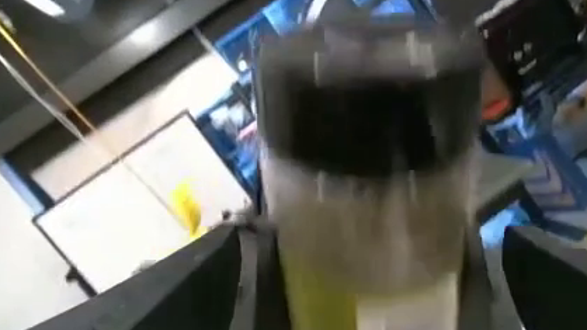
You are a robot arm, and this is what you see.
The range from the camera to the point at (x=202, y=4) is 323.5cm.
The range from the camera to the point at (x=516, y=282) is 9.6cm.
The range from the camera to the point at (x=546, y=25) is 221.2cm.
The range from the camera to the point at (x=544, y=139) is 271.9cm.
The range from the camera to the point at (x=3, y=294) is 268.5cm.
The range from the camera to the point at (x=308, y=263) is 10.2cm.
